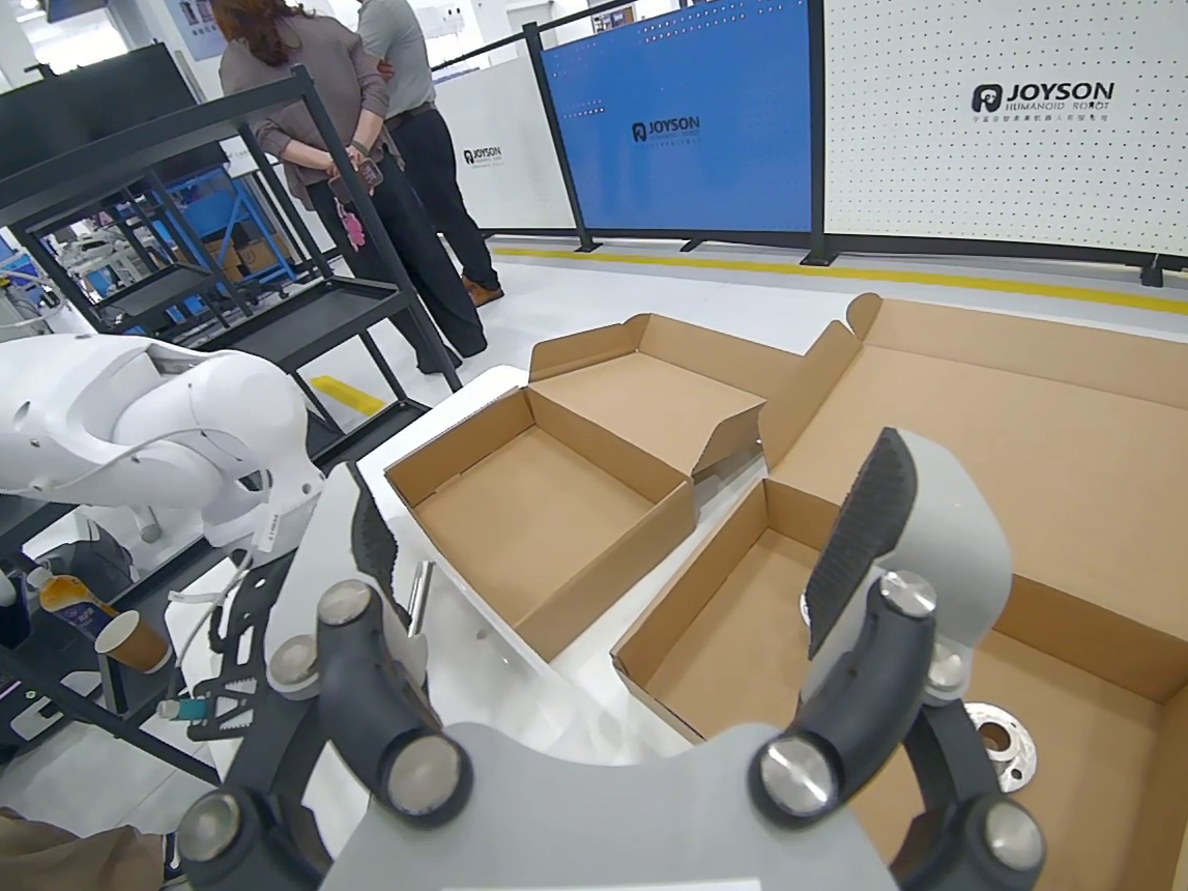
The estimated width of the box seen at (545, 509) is 21.4 cm.
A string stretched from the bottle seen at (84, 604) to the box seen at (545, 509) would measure 70.5 cm.
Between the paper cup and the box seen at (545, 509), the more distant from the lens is the paper cup.
